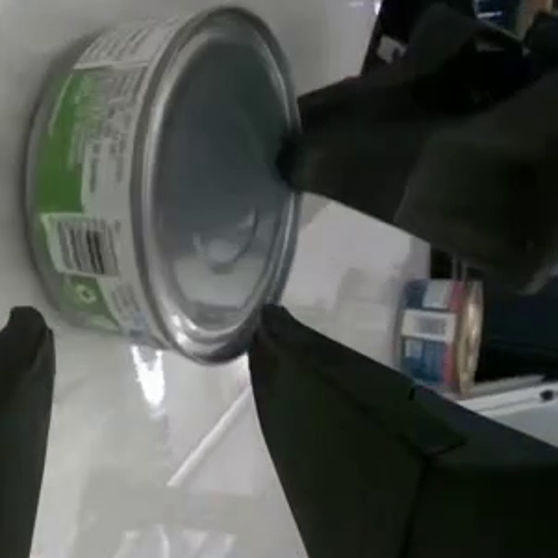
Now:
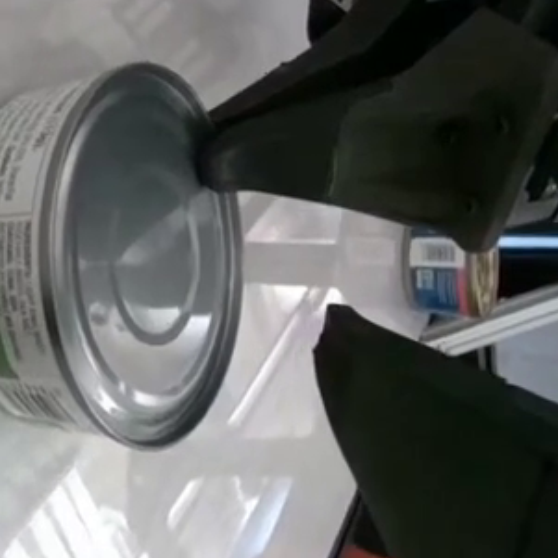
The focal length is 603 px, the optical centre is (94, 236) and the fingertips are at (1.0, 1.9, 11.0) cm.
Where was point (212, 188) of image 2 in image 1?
[289, 183]
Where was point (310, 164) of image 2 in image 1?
[386, 183]
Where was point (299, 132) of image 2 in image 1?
[382, 148]
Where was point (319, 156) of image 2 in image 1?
[396, 178]
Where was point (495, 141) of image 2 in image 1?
out of view
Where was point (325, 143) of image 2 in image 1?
[404, 165]
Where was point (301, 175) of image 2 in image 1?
[375, 193]
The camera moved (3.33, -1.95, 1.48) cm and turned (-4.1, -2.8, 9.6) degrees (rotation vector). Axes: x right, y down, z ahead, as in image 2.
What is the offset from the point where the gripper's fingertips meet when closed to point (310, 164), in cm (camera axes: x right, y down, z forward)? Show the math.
In image 1: (386, 183)
Lens distortion: small
With the camera's turn undone = (386, 183) rotated by (4.1, 2.8, -9.6) degrees = (410, 85)
Shift in x = 410 - 310 = 100 px
Pixels from centre = 410 - 94 = 316 px
Depth = (focal length * move right - pixels from centre * move ahead) / shift = (603 * 3.33 - 316 * 1.48) / 100 = (2007.99 - 467.68) / 100 = 1540.31 / 100 = 15.4 cm
Right of the camera = (x - centre x) * depth / focal length = (310 - 94) * 15.4 / 603 = 5.5 cm
Down from the camera = (y - centre y) * depth / focal length = (164 - 236) * 15.4 / 603 = -1.8 cm
Offset = (right, down, depth) - fingertips = (5.5, -1.8, 15.4) - (1.0, 1.9, 11.0) = (4.5, -3.7, 4.4) cm
Would closing now pinch that exact spot? no
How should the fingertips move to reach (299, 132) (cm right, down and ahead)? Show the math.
In image 1: (382, 148)
Lens distortion: small
With the camera's turn undone = (382, 148) rotated by (4.1, 2.8, -9.6) degrees = (401, 49)
Shift in x = 401 - 299 = 102 px
Pixels from centre = 401 - 94 = 307 px
Depth = (focal length * move right - pixels from centre * move ahead) / shift = (603 * 3.33 - 307 * 1.48) / 102 = (2007.99 - 454.36) / 102 = 1553.63 / 102 = 15.2 cm
Right of the camera = (x - centre x) * depth / focal length = (299 - 94) * 15.2 / 603 = 5.2 cm
Down from the camera = (y - centre y) * depth / focal length = (132 - 236) * 15.2 / 603 = -2.6 cm
Offset = (right, down, depth) - fingertips = (5.2, -2.6, 15.2) - (1.0, 1.9, 11.0) = (4.2, -4.5, 4.2) cm
Would closing now pinch that exact spot? no
